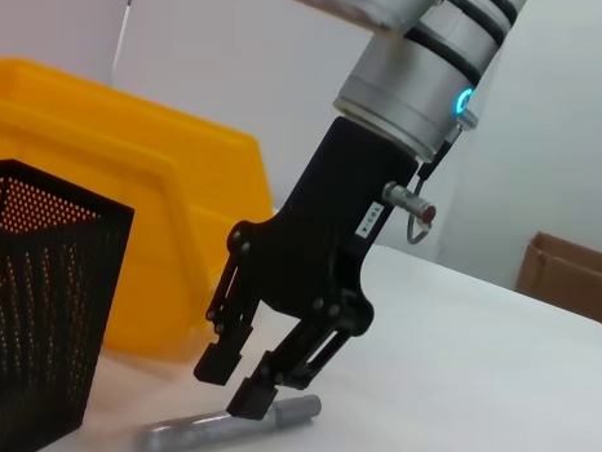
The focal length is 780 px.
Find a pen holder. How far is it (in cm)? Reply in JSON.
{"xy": [48, 238], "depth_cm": 29.9}
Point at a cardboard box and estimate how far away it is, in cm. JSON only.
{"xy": [571, 277], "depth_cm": 247.8}
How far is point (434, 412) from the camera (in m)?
0.49
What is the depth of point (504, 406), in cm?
53.5
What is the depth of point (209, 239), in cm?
53.5
